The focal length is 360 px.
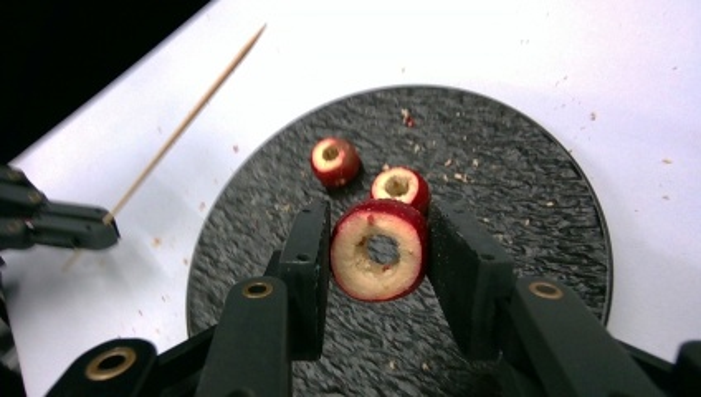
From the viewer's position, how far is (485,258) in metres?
0.07

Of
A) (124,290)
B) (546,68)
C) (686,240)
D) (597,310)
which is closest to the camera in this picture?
(597,310)

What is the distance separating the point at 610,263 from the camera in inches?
5.46

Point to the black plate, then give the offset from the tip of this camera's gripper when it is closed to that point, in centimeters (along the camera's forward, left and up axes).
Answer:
(529, 191), offset (5.9, -7.7, 1.0)

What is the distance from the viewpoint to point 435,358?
0.498 feet

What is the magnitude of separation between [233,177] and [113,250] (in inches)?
4.90

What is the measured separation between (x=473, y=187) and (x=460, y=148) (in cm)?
2.6

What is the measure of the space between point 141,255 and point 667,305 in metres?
0.30

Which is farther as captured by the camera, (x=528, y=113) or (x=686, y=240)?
(x=528, y=113)

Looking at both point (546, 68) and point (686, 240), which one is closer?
point (686, 240)

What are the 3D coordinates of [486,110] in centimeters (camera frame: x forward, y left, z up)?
(20.0, -7.7, 4.9)

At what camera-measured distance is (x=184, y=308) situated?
22.3cm

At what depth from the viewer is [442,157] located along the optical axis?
0.666 feet

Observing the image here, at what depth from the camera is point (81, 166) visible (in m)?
0.36

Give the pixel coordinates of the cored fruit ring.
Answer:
(379, 252)

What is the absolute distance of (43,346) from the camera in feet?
0.80

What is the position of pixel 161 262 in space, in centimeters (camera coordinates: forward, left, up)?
(25.1, 13.2, -4.5)

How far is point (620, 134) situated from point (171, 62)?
17.21 inches

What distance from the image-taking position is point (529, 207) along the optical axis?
0.17 metres
